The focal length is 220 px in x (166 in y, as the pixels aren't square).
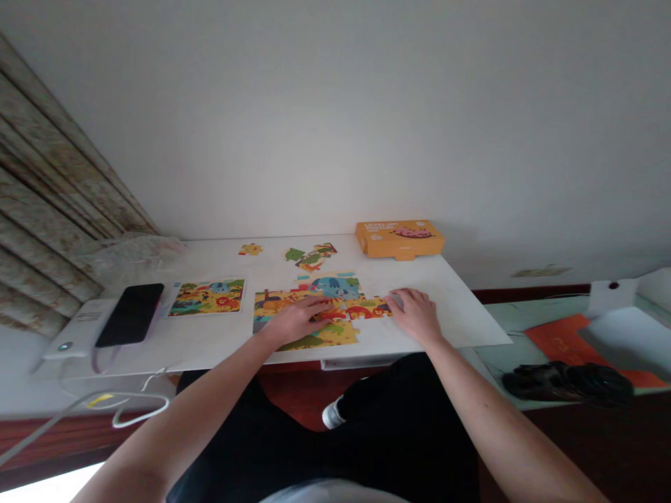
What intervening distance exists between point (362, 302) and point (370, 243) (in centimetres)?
21.9

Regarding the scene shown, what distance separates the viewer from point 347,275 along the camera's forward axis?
57.9 cm

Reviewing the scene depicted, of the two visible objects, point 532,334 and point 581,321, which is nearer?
point 581,321

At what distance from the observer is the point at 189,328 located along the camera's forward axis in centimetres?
42.7

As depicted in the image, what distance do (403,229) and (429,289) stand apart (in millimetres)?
243

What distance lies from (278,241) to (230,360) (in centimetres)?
43.5

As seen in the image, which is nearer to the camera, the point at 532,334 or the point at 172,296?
the point at 172,296

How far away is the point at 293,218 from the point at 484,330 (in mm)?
630

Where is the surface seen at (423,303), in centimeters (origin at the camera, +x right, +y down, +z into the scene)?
(18.4, 14.7, 47.7)

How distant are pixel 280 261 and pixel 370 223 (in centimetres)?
31.6

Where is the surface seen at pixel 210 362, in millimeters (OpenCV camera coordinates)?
(-226, 268, 372)

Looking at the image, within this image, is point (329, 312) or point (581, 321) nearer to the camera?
point (329, 312)

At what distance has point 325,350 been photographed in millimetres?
424

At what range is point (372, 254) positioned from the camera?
2.050 ft

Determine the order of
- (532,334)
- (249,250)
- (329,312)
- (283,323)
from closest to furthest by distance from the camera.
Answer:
1. (283,323)
2. (329,312)
3. (249,250)
4. (532,334)

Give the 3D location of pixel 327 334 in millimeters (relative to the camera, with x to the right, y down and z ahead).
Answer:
(-17, 227, 445)

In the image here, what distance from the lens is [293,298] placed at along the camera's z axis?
0.509 m

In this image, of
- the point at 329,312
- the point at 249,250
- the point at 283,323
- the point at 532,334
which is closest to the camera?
the point at 283,323

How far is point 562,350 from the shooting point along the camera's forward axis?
69.1 cm

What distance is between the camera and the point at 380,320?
1.592 feet

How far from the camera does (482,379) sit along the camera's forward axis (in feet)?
1.157

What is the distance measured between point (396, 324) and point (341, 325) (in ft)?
0.384

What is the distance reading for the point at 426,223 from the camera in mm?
709
